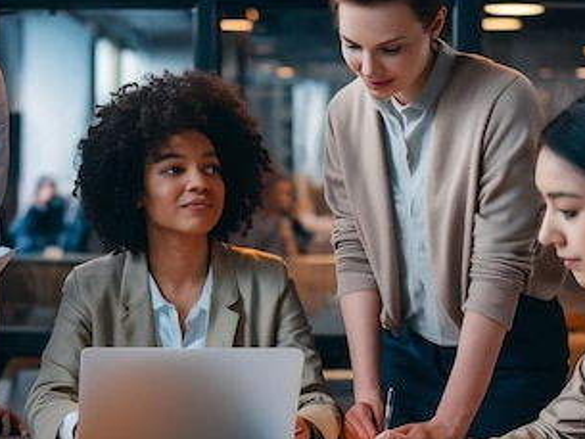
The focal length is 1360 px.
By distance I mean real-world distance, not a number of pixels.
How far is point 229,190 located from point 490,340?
65 cm

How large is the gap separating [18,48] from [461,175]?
173 cm

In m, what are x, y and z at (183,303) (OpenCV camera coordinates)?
(-0.21, 0.16, 2.61)

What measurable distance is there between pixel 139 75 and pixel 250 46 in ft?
7.71

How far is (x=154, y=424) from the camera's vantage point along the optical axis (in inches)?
79.1

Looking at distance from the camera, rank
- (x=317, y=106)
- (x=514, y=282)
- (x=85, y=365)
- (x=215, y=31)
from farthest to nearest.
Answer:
(x=317, y=106) > (x=215, y=31) > (x=514, y=282) > (x=85, y=365)

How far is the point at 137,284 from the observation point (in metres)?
2.58

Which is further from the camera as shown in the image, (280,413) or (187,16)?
(187,16)

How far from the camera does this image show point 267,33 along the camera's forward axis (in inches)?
190

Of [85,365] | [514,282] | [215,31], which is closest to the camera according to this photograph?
[85,365]

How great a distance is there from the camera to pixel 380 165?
2640 millimetres

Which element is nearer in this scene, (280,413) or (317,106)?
(280,413)

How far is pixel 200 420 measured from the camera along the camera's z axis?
2024 millimetres

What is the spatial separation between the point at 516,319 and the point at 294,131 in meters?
4.90

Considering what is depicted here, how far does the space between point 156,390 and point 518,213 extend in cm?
86

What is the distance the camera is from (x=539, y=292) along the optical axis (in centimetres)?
268

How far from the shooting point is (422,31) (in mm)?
2458

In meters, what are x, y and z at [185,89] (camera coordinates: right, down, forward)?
(-0.22, -0.27, 2.76)

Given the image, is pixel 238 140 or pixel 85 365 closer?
pixel 85 365

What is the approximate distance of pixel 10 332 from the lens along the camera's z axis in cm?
343

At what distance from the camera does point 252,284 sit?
261 cm

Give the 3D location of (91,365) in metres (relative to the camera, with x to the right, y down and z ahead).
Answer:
(-0.29, 0.21, 1.94)

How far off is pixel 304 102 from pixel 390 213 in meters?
4.82
